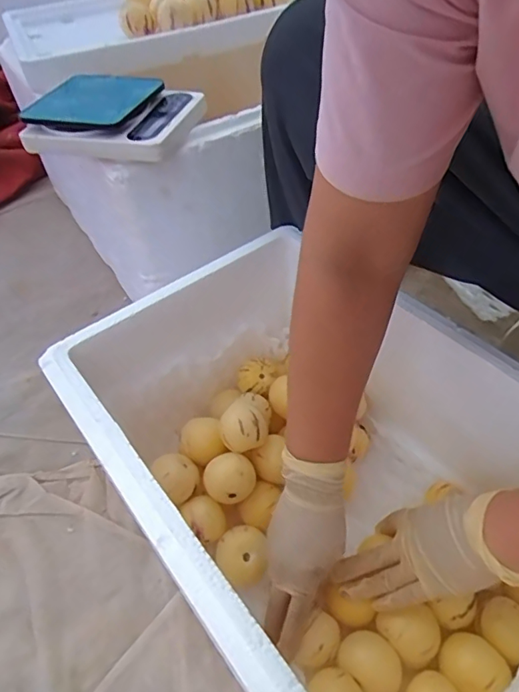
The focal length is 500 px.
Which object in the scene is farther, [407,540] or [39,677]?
[39,677]

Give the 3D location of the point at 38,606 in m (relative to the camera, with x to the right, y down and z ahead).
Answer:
(-0.228, 0.269, 0.519)

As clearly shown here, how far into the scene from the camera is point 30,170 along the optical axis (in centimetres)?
112.3

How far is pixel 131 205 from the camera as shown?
0.556 metres

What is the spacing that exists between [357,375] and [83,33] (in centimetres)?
87.7

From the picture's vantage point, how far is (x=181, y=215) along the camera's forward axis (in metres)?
0.594

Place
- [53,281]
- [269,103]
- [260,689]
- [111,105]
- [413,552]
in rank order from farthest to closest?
[53,281]
[111,105]
[269,103]
[413,552]
[260,689]

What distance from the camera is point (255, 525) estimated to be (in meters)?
0.495

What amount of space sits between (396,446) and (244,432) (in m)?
0.178

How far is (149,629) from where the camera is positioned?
19.46 inches

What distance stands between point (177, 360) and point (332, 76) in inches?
12.75

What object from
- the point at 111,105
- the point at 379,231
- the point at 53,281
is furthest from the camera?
the point at 53,281

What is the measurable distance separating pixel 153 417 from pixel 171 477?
3.24 inches

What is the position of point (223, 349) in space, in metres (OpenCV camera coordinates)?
(-0.040, 0.003, 0.557)

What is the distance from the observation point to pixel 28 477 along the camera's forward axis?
62.7 cm

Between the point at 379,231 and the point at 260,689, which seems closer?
the point at 260,689

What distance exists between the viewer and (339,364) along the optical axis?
1.242 ft

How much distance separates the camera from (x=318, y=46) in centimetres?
41.0

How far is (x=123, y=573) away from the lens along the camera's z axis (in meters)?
0.535

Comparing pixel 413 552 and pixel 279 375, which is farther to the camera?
pixel 279 375

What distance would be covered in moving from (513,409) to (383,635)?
0.214 metres

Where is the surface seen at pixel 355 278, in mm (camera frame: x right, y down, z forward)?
(67, -47, 347)

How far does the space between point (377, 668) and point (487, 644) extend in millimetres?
90
